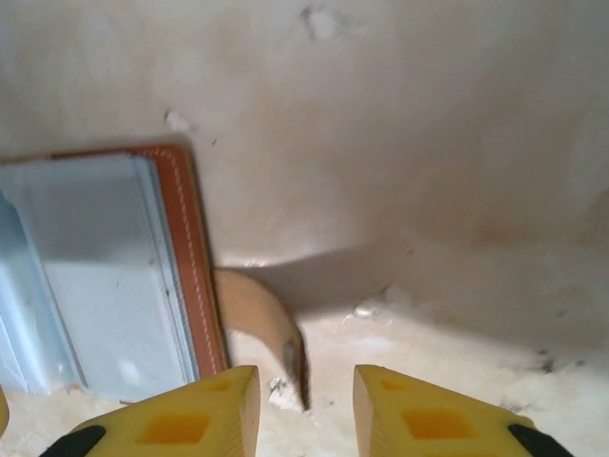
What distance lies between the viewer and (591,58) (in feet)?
0.257

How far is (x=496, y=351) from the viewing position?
10.3cm

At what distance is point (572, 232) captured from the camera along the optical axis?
0.291 ft

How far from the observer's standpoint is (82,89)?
0.420 ft

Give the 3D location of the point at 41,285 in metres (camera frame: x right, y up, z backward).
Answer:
(-0.099, -0.021, -0.147)

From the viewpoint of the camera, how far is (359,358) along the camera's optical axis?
120 millimetres

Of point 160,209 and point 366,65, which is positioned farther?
point 160,209

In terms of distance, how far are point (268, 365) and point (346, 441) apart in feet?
0.120

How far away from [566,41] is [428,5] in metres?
0.029

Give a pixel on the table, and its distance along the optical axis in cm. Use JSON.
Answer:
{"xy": [435, 170], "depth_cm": 9.6}

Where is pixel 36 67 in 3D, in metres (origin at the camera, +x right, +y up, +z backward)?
(-0.090, 0.054, -0.132)

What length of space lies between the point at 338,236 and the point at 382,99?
38mm

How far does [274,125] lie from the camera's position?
107 millimetres

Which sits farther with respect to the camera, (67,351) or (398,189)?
(67,351)

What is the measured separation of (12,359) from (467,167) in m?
0.191

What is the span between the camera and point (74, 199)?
0.129 m

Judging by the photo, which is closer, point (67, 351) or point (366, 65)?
point (366, 65)

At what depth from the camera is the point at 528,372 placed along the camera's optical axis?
0.102 m
